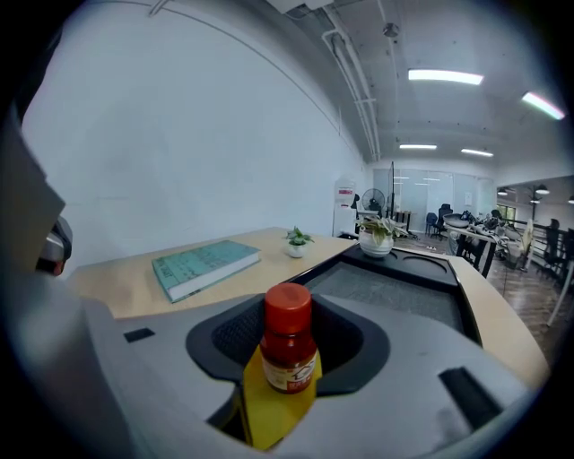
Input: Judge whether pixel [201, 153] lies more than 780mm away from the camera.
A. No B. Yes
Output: A.
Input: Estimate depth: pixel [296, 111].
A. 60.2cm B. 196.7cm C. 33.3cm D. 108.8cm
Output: D.
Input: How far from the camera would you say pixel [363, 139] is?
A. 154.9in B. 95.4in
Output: A.
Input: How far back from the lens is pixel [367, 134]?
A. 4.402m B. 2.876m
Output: B.
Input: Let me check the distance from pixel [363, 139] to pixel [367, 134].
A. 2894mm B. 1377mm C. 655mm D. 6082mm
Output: B.
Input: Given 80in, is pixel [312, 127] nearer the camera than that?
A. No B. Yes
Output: B.
